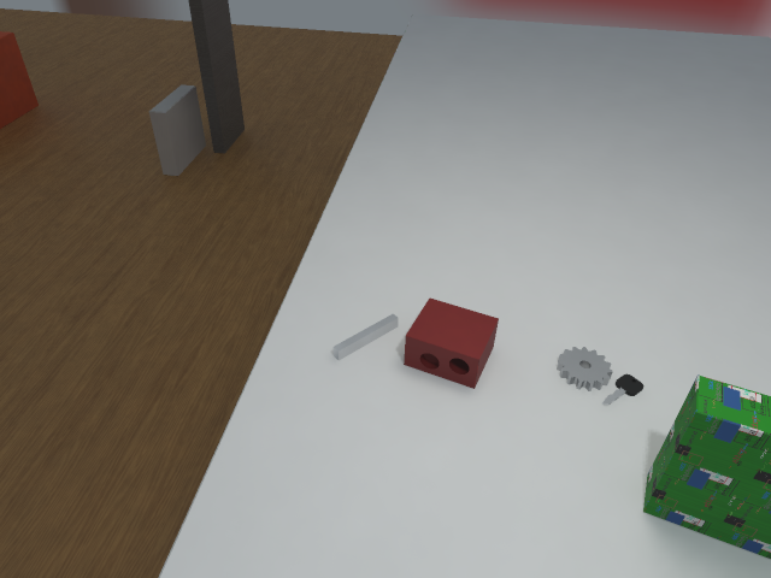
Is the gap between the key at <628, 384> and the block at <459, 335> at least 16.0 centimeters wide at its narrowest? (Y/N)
N

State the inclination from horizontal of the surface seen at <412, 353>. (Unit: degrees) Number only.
90

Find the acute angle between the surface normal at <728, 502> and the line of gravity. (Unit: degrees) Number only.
90

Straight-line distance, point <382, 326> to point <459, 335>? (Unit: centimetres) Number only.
8.3

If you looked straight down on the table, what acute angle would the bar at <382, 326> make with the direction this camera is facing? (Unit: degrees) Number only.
48

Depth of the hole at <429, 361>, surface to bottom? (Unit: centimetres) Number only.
0.8

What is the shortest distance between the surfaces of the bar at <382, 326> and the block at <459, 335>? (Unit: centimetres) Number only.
2.6

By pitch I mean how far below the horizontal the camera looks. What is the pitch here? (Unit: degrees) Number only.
38

